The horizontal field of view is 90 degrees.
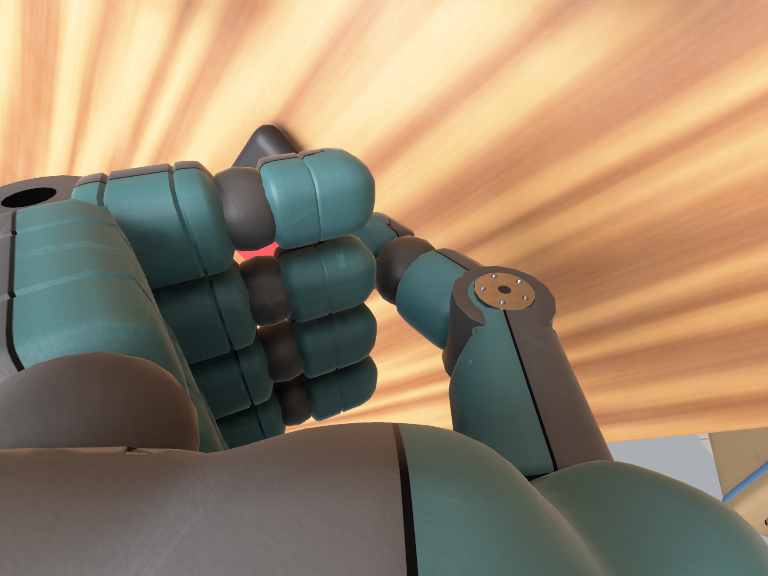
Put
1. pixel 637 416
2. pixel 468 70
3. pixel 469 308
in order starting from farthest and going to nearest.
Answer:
pixel 637 416 > pixel 468 70 > pixel 469 308

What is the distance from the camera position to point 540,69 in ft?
0.599

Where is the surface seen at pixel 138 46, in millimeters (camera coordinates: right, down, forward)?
(-169, -166, 266)

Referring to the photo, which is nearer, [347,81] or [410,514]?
[410,514]

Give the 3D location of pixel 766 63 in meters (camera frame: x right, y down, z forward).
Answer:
(0.151, -0.089, 0.152)

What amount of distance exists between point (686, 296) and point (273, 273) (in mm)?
229

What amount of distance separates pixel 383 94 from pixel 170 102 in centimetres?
17.2

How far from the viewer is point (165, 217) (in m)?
0.086

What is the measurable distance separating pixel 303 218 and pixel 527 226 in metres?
0.170

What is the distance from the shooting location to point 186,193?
0.087 meters

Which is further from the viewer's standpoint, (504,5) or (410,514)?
(504,5)

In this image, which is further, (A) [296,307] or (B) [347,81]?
(B) [347,81]

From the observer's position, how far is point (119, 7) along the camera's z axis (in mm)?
254

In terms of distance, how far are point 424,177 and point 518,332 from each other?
0.158 meters

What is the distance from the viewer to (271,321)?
11.8 cm

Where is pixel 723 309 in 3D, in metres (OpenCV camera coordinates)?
(0.189, 0.012, 0.215)

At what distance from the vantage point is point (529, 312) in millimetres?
112

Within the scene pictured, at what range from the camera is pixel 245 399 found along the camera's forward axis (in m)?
0.130

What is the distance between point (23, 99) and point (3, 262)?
1.402 ft

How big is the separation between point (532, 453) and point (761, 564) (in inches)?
1.54

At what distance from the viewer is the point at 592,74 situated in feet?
0.577

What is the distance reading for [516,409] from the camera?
0.087 meters

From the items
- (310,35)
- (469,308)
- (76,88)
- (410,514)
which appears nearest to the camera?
(410,514)
